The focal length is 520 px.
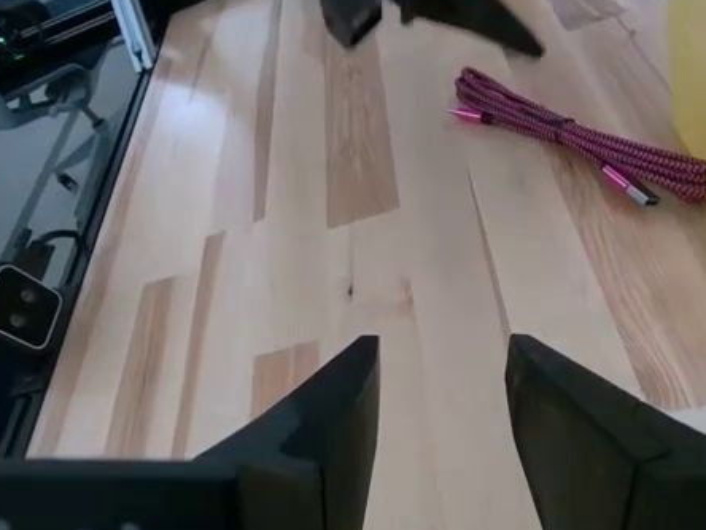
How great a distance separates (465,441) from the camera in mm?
209

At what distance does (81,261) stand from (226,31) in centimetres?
27.9

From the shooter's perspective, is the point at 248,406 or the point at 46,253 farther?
the point at 46,253

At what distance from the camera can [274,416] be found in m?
0.071

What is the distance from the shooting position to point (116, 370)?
0.308 m

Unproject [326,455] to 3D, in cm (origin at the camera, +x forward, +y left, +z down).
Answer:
(6.1, 0.3, 2.3)

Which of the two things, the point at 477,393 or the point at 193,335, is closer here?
the point at 477,393

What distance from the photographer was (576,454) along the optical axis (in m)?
0.069

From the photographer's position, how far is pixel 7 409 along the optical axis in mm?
319

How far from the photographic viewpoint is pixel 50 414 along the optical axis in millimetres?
307

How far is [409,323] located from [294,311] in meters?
0.067

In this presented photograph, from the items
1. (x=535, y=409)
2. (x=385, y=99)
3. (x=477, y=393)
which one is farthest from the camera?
(x=385, y=99)

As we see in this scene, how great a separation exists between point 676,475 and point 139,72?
59.2 cm

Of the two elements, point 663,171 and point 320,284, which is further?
point 320,284

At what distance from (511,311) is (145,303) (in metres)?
0.226

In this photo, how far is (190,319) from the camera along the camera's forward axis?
1.016 ft

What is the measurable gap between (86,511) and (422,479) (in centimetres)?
19.1

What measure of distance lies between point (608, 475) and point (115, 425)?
0.280 m

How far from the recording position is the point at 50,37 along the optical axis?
2.122 feet

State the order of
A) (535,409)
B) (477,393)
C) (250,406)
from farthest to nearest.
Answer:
(250,406)
(477,393)
(535,409)

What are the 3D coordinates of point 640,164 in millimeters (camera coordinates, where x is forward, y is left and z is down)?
(243, -142, -50)

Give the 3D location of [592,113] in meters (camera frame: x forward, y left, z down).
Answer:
(0.286, -0.138, -0.087)

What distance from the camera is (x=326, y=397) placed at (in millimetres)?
76
